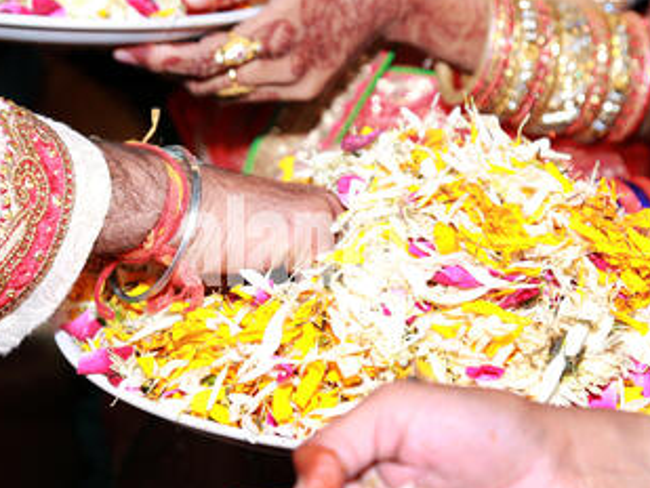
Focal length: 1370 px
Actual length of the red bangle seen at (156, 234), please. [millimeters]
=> 78 millimeters
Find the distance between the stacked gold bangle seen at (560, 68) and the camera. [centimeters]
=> 81.0 centimeters
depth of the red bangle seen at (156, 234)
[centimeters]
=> 62.2 centimeters
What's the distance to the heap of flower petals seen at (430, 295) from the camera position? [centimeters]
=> 58.6 centimeters
